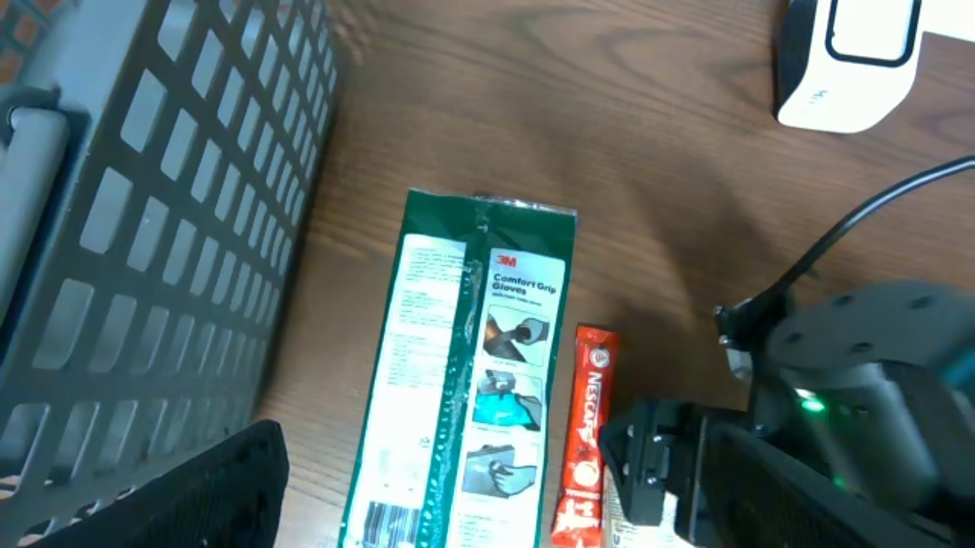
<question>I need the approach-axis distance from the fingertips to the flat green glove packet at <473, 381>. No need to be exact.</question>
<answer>22 centimeters</answer>
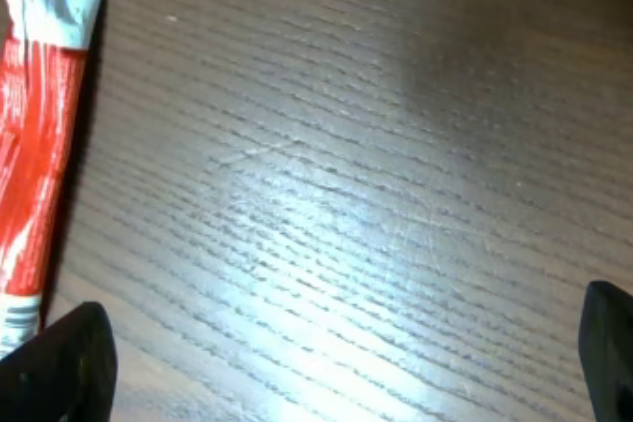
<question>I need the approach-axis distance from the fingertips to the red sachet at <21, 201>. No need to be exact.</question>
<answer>9 centimeters</answer>
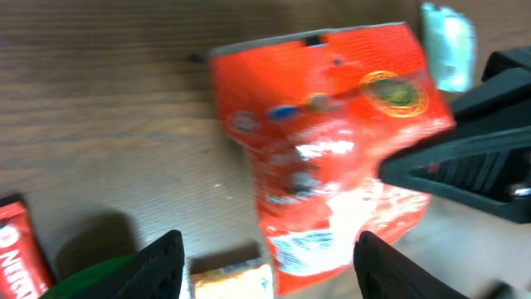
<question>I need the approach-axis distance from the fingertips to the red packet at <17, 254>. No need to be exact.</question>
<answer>7 centimeters</answer>
